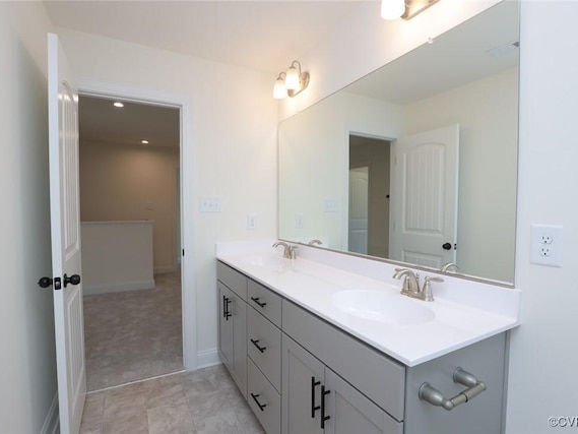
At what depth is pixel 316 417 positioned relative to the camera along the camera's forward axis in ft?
3.52

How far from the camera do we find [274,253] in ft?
7.77

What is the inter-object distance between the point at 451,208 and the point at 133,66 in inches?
84.7

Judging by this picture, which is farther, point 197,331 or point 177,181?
point 177,181

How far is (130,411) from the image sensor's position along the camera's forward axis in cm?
173

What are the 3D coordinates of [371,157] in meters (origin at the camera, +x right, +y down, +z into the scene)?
(0.47, -0.34, 1.66)

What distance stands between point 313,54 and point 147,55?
1156 millimetres

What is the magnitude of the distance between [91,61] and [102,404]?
2174 millimetres

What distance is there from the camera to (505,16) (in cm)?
102

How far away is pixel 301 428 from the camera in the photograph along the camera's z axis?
46.0 inches

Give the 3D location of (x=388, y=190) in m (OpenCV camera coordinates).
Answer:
(0.54, -0.14, 1.57)

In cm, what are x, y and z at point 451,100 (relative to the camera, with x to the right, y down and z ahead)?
(69, -49, 123)

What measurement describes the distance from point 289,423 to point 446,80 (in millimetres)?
1626

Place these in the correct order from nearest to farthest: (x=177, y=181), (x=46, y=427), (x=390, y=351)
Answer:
(x=390, y=351) < (x=46, y=427) < (x=177, y=181)

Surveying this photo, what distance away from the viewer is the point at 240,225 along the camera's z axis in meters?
2.35

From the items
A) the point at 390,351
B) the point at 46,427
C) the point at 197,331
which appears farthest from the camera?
the point at 197,331

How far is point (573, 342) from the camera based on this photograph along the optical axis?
34.3 inches

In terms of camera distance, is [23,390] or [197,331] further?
[197,331]

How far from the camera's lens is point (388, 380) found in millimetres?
788

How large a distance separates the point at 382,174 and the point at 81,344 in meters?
2.08

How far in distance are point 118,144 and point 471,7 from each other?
5.50 m

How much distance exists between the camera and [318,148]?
2115 mm

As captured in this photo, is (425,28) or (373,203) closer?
(425,28)
